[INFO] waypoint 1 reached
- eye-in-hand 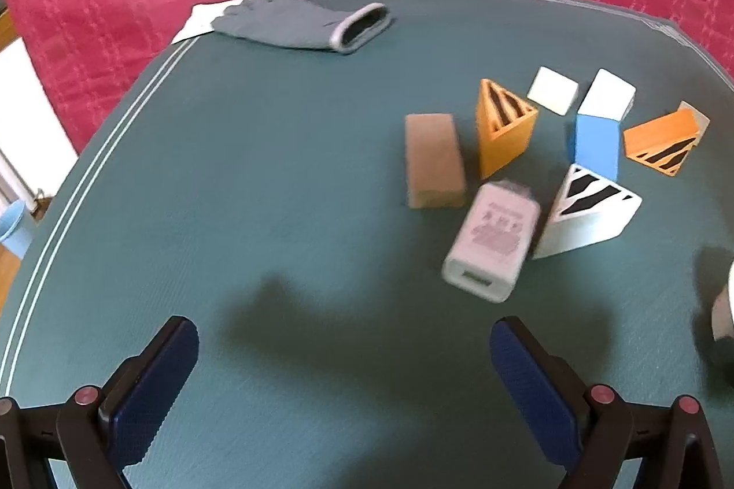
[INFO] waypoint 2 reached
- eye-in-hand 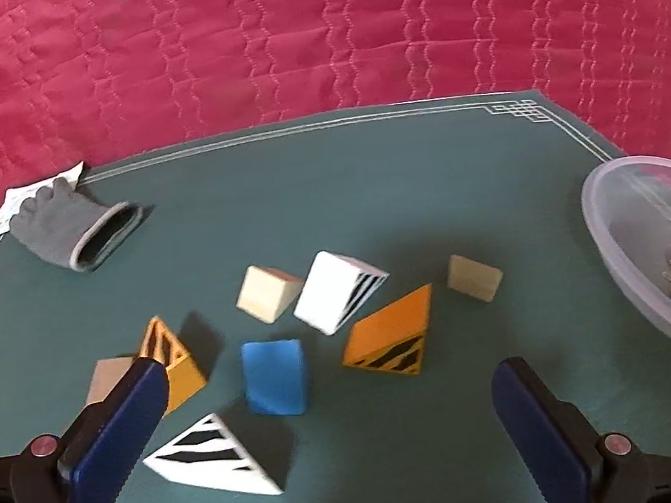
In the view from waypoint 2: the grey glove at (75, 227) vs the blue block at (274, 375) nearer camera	The blue block
